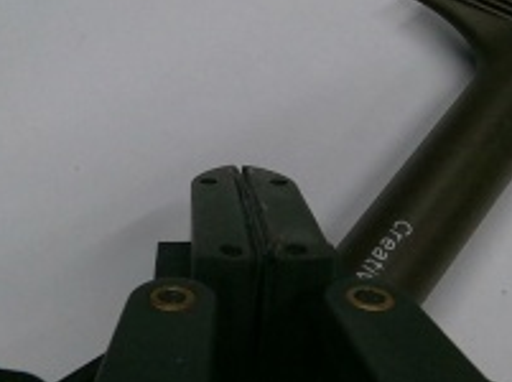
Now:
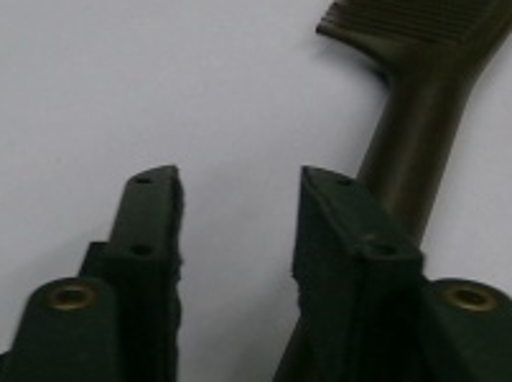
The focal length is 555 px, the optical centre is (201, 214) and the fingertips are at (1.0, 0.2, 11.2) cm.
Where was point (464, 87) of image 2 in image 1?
out of view
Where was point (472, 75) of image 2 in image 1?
out of view
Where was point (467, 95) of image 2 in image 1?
out of view
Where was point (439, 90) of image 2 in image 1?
out of view
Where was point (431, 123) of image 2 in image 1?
[506, 124]
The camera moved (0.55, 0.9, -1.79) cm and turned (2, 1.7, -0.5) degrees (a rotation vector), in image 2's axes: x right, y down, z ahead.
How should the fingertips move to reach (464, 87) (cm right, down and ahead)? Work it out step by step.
In image 1: out of view, so can't triangulate
Depth by eye ≈ 14.2 cm
Right of the camera = (x − centre x) × depth / focal length = (464 − 201) × 14.2 / 555 = 6.7 cm
Down from the camera = (y − centre y) × depth / focal length = (87 − 214) × 14.2 / 555 = -3.2 cm
From the fingertips = (right, down, depth) − fingertips = (6.7, -3.2, 14.2) − (1.0, 0.2, 11.2) = (5.7, -3.4, 3.0) cm
Between the fingers? no
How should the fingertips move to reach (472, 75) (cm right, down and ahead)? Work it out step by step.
In image 1: out of view, so can't triangulate
Depth by eye ≈ 14.5 cm
Right of the camera = (x − centre x) × depth / focal length = (472 − 201) × 14.5 / 555 = 7.1 cm
Down from the camera = (y − centre y) × depth / focal length = (75 − 214) × 14.5 / 555 = -3.6 cm
From the fingertips = (right, down, depth) − fingertips = (7.1, -3.6, 14.5) − (1.0, 0.2, 11.2) = (6.1, -3.8, 3.3) cm
Between the fingers? no
